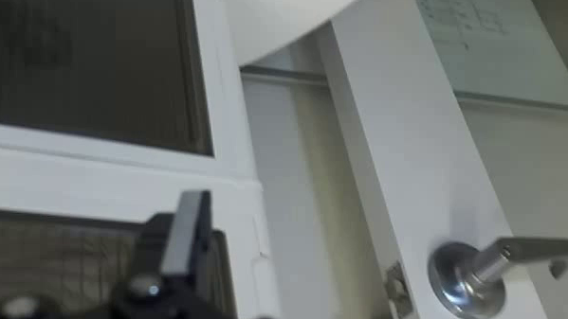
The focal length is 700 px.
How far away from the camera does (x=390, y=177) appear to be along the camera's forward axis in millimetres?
779

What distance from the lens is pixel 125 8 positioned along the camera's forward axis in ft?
1.860

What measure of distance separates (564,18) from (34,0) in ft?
3.700

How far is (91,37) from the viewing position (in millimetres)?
533

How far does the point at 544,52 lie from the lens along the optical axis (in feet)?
4.151

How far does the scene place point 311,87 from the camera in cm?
96.7

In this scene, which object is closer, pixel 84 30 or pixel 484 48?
pixel 84 30

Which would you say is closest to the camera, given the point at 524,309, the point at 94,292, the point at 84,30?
the point at 94,292

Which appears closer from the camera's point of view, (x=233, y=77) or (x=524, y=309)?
(x=233, y=77)

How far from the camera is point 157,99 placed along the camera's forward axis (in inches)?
20.49

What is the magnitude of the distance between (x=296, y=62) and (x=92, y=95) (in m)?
0.481

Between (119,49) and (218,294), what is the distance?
217 millimetres

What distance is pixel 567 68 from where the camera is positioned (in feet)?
4.193

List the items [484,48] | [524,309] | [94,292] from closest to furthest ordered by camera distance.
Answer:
1. [94,292]
2. [524,309]
3. [484,48]

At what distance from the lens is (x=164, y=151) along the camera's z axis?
0.486m

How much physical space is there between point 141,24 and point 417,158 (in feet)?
1.272

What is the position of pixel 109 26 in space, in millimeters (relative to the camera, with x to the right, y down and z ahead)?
(-139, -106, 547)

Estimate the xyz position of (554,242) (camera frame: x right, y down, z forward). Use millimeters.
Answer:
(288, 89, 752)

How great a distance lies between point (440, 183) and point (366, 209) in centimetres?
9.6

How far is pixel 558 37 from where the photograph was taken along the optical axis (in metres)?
1.330

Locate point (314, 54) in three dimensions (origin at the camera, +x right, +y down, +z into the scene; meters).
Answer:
(0.041, -0.145, 0.954)

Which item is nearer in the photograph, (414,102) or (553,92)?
(414,102)

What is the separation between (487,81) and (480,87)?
0.024 metres
